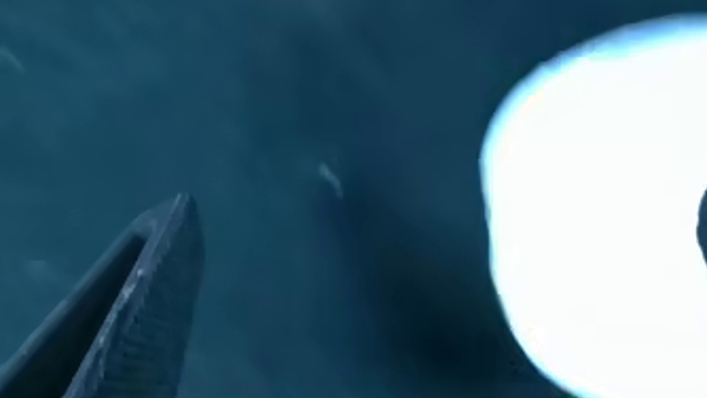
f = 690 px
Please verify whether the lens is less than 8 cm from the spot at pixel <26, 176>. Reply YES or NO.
NO.
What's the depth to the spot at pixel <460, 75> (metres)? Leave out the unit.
0.182
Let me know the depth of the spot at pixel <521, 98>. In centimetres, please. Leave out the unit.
18.4
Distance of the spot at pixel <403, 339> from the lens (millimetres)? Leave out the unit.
208
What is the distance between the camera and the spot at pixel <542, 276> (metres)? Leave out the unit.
0.162
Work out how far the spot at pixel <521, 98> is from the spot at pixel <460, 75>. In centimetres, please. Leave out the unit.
1.8
